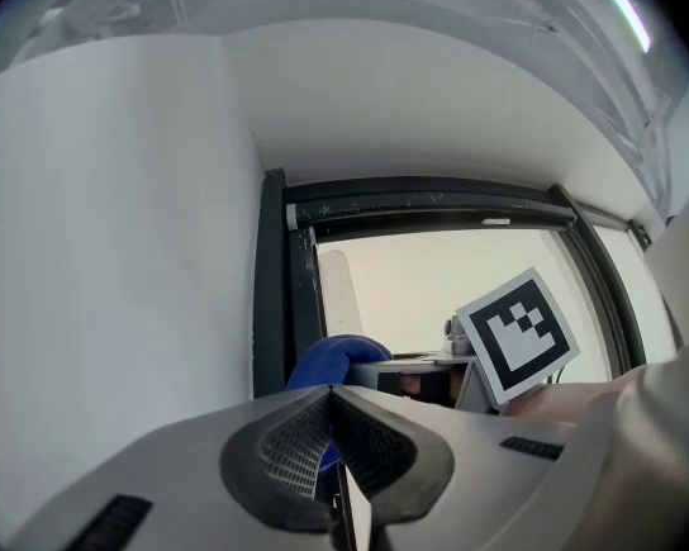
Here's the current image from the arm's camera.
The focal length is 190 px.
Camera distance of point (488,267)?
38.6 cm, roughly.
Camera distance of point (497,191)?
41.9 cm, roughly.
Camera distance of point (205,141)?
13.3 cm, roughly.
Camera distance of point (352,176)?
40.0 cm, roughly.
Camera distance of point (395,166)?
39.1 cm, roughly.
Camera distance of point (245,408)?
6.6 cm, roughly.
